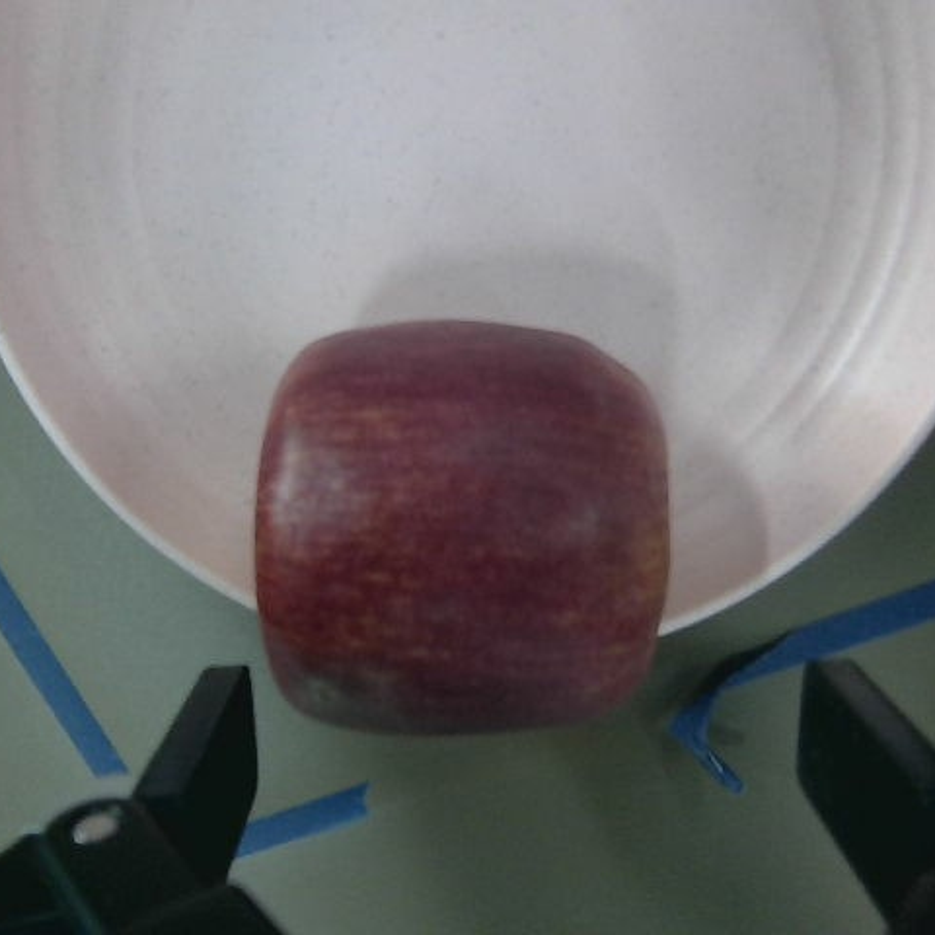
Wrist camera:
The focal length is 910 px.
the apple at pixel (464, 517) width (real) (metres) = 0.07
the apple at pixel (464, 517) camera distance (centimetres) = 13
